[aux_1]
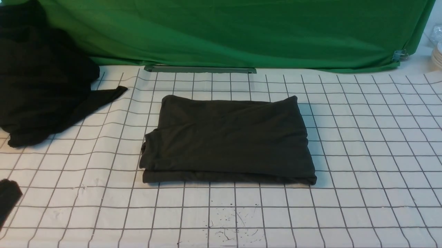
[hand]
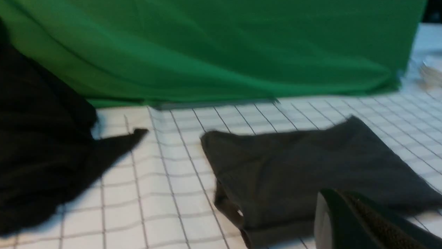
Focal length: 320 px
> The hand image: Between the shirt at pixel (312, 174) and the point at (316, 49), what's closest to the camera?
the shirt at pixel (312, 174)
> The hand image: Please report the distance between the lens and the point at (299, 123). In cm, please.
roughly 63.2 cm
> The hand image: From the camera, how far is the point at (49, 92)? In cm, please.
roughly 43.2 cm
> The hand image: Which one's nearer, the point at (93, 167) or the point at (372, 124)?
the point at (93, 167)
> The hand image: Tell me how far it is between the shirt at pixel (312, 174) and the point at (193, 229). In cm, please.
roughly 18.6 cm
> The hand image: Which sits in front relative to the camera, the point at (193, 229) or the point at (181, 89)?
the point at (193, 229)
